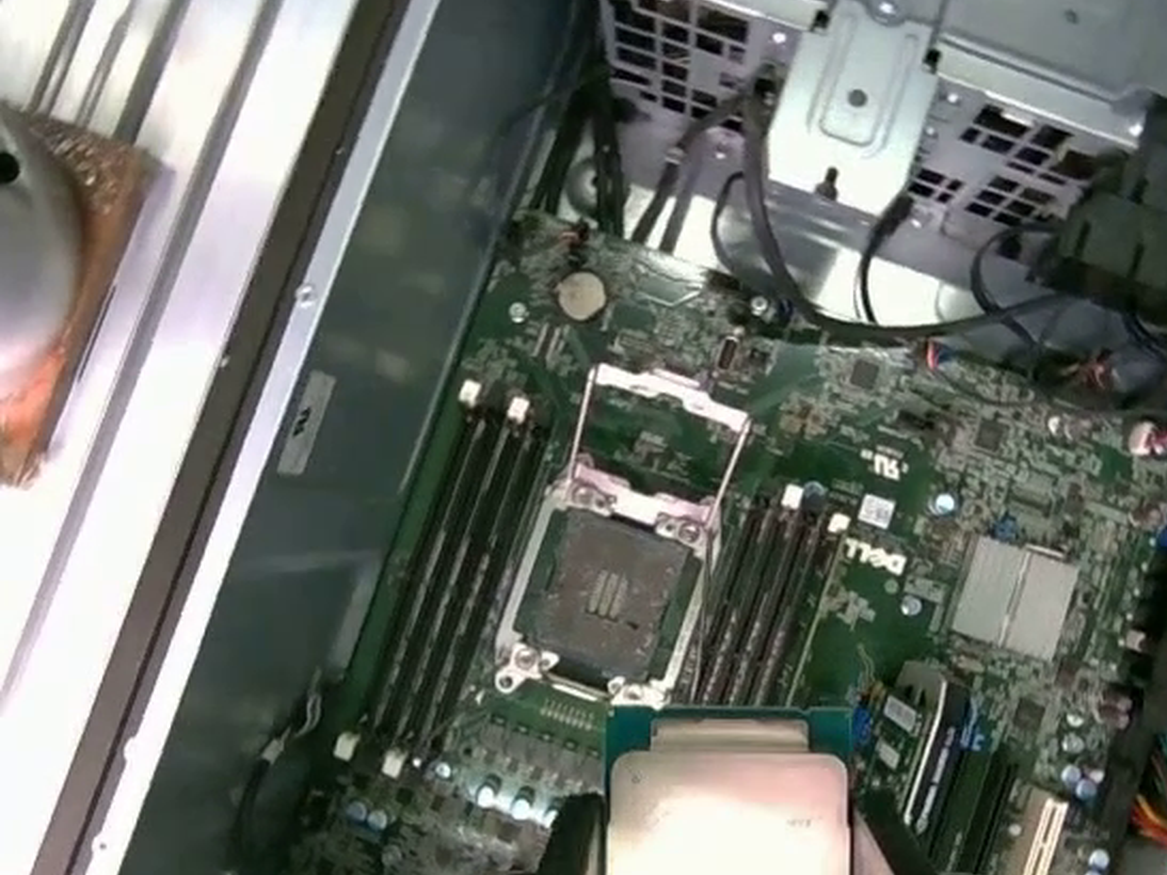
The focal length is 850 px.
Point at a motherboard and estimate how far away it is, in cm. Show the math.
Location: (685, 500)
Edge pixels: (394, 546), (1104, 769)
Apparent size = sqrt((1104 - 394)^2 + (769 - 546)^2) = 744 px
Physical size: about 30.8 cm
Depth = focal length * physical size / apparent size = 850 * 30.8 / 744 = 35.2 cm
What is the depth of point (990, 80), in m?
0.282
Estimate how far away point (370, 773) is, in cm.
34.4
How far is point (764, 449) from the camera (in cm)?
35.5
